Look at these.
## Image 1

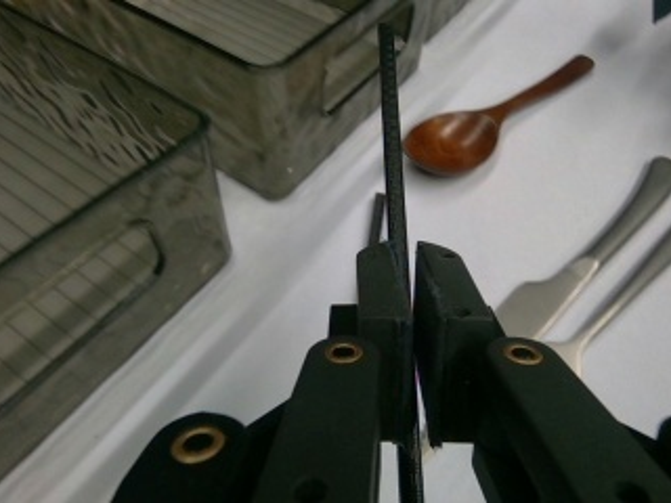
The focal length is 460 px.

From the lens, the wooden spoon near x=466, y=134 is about 24.3 cm away.
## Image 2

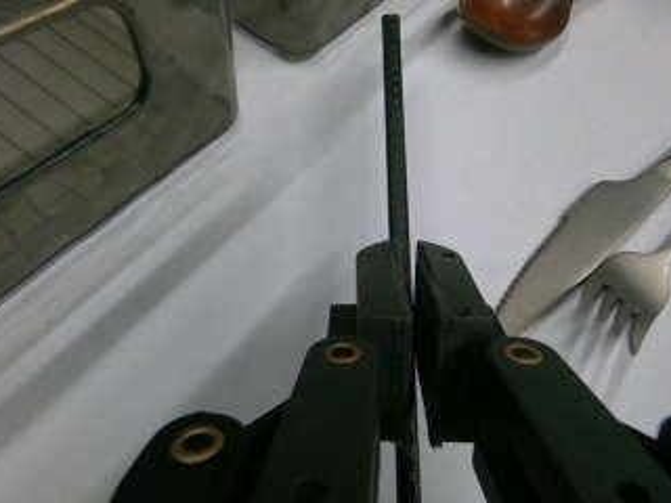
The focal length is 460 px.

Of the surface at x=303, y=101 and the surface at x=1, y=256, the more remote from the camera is the surface at x=303, y=101.
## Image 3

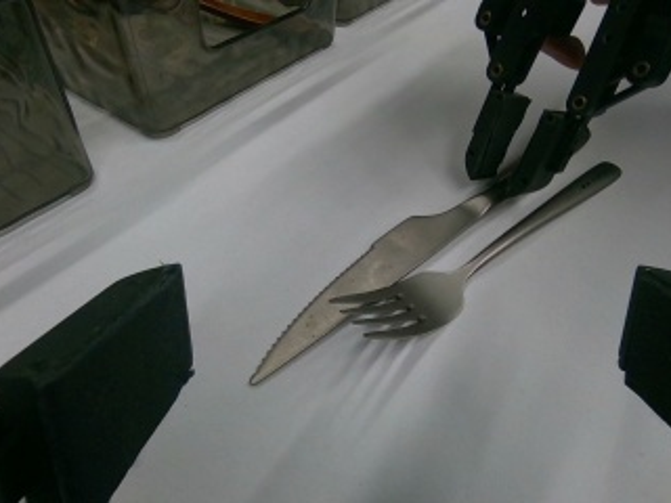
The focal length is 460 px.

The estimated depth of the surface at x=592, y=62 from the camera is 16.3 cm.
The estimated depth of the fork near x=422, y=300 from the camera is 17.0 cm.
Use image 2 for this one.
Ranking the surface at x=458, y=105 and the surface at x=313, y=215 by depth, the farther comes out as the surface at x=458, y=105.
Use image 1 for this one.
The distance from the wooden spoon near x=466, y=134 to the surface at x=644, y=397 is 15.1 cm.
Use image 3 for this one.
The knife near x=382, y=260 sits 18.3 cm from the camera.
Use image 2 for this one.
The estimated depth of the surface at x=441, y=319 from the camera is 7.8 cm.
